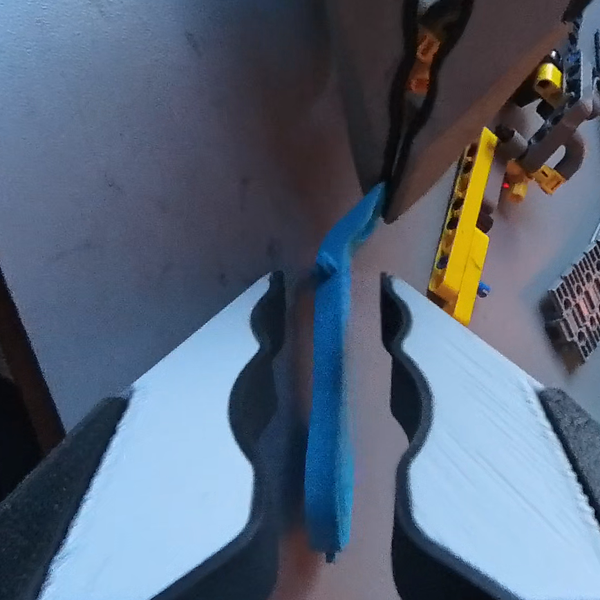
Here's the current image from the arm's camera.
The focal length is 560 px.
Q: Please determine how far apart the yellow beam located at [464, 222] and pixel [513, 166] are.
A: Around 0.044 m
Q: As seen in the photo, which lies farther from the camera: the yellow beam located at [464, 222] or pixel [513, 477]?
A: The yellow beam located at [464, 222]
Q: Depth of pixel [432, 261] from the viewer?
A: Around 0.197 m
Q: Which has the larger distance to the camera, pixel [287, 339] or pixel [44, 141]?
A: Pixel [287, 339]
